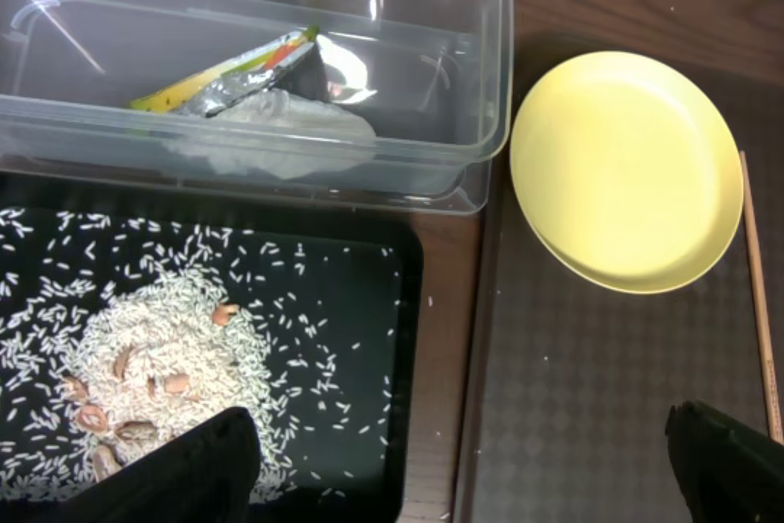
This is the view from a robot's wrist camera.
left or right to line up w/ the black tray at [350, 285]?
left
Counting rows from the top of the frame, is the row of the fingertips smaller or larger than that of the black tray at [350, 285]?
larger
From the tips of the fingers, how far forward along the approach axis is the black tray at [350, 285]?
0.203m
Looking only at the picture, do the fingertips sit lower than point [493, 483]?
no
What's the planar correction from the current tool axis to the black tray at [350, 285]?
left 0.072m, then down 0.079m
